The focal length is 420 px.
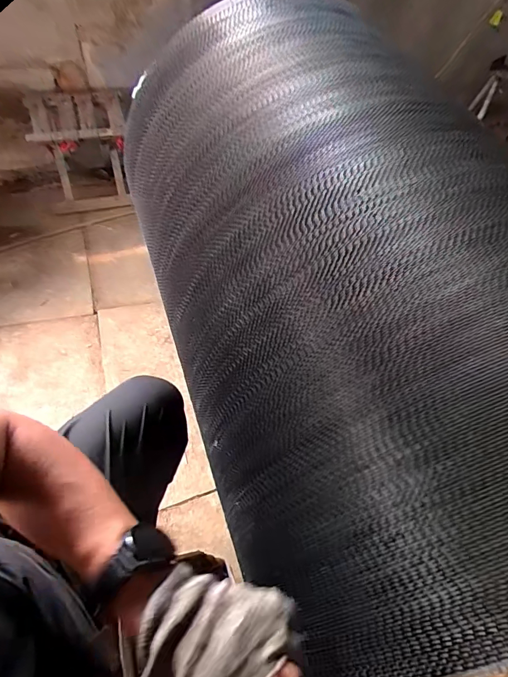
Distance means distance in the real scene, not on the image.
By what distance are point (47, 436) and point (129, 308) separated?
83.6cm

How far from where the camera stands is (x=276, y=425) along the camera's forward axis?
43.5 centimetres

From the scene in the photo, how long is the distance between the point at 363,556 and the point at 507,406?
0.556ft

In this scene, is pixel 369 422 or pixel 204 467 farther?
pixel 204 467

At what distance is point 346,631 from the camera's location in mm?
344

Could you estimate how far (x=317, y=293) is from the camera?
441 millimetres

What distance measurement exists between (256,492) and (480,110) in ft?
6.450

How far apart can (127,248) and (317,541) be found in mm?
1178

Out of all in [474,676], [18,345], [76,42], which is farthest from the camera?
[76,42]

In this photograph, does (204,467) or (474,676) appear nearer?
(474,676)

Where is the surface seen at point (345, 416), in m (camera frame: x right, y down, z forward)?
(0.084, 0.072, 0.389)

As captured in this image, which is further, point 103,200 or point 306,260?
point 103,200

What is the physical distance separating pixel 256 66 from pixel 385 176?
30.1 centimetres

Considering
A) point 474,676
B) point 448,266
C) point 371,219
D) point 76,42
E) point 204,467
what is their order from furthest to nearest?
point 76,42
point 204,467
point 371,219
point 448,266
point 474,676

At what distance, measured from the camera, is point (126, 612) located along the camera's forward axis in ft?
1.159

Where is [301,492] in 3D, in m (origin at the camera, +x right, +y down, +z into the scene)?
(0.046, 0.147, 0.404)

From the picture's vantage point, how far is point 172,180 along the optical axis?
65.8 cm

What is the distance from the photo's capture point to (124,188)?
1509 mm

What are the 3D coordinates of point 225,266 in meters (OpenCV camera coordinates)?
(-0.035, -0.091, 0.538)

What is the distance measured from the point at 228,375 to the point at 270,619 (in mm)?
255

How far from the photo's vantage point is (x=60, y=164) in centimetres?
142.6

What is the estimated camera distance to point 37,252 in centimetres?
134.0

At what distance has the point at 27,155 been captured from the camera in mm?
1478
